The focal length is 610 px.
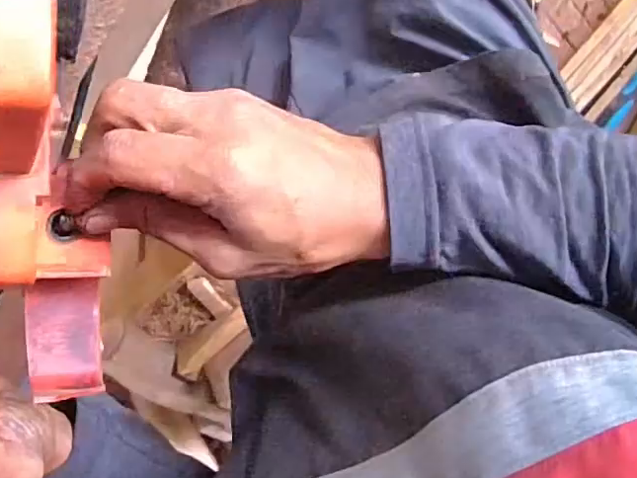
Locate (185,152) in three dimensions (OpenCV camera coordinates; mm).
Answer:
(-49, -32, 219)

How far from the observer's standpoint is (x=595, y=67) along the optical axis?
868 millimetres

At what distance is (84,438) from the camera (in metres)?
0.304

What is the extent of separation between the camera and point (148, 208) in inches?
9.60

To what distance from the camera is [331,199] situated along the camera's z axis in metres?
0.244

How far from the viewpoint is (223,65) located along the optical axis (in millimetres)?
665

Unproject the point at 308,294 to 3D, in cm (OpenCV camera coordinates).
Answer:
(-0.5, 3.1, 34.1)

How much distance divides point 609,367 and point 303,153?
0.488 ft

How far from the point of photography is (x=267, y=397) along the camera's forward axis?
357mm

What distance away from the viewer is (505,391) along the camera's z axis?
0.222m

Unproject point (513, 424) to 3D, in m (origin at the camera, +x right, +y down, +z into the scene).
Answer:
(0.076, 0.068, 0.213)

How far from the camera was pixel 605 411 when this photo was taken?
196 millimetres

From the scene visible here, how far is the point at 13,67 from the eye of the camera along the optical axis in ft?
0.454
